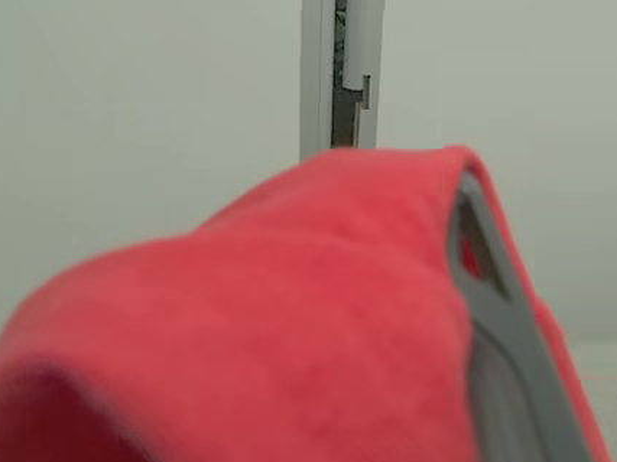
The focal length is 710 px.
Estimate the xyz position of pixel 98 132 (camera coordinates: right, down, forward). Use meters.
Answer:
(-0.183, -0.089, 0.659)

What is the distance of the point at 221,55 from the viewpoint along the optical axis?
64.9 centimetres

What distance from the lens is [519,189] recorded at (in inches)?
29.45

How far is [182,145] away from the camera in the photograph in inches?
26.62

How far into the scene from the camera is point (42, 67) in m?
0.63

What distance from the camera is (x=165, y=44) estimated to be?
637 millimetres

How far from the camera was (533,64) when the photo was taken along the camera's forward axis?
0.69 metres

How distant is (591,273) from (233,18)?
19.78 inches

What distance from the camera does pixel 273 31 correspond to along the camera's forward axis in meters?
0.65

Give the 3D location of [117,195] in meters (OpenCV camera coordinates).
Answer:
(-0.172, -0.034, 0.685)

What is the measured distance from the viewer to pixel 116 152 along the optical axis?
0.67 metres
